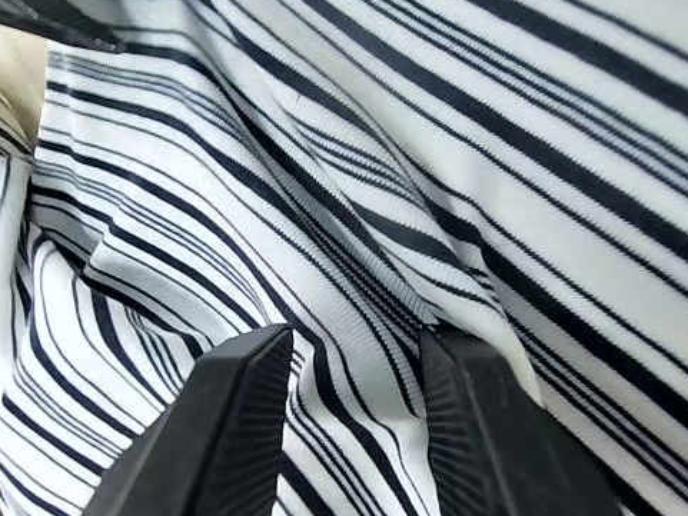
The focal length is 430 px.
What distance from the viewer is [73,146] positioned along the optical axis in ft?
0.51

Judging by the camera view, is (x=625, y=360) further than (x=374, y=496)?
No

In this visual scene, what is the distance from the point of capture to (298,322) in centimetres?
10.8

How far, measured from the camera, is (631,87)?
74mm

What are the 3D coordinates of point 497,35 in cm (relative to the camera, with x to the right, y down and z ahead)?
(2.8, -4.1, 8.5)

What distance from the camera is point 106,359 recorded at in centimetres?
14.5

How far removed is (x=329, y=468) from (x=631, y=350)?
0.244 feet

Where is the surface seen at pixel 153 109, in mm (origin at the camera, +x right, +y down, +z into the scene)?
(-54, -41, 133)

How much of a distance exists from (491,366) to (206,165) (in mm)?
93

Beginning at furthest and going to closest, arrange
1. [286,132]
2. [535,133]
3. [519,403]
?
1. [286,132]
2. [535,133]
3. [519,403]

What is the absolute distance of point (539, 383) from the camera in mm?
85

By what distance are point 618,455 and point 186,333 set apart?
0.398ft

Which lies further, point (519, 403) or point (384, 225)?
point (384, 225)

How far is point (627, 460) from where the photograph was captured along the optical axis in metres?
0.08

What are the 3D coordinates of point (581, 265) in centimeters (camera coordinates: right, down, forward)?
(4.4, 0.1, 7.8)

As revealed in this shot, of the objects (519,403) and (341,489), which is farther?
(341,489)

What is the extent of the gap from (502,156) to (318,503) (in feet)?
0.31

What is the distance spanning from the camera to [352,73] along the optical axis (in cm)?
10.1

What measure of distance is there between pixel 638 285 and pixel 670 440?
0.03 metres

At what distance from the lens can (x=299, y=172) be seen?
110mm

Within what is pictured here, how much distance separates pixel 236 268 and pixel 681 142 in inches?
3.98

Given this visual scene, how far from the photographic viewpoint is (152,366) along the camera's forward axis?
0.459 ft

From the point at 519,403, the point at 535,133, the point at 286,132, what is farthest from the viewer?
the point at 286,132
